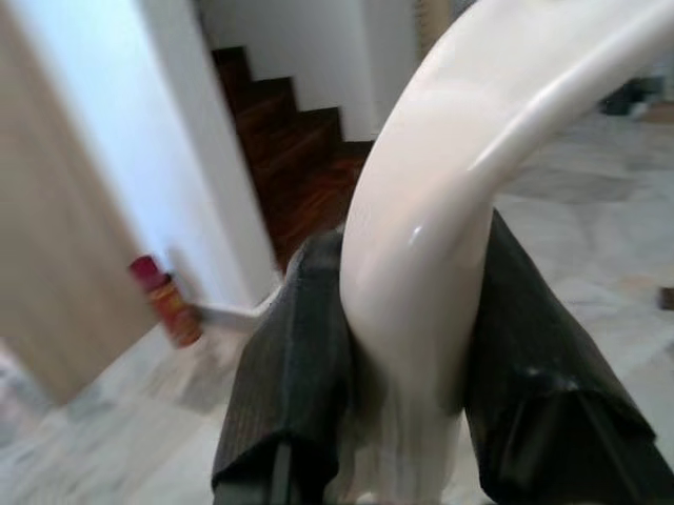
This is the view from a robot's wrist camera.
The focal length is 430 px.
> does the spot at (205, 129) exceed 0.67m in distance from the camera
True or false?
True.
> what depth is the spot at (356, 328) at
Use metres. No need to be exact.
0.06m.
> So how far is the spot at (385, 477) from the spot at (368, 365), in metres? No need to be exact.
0.03m.
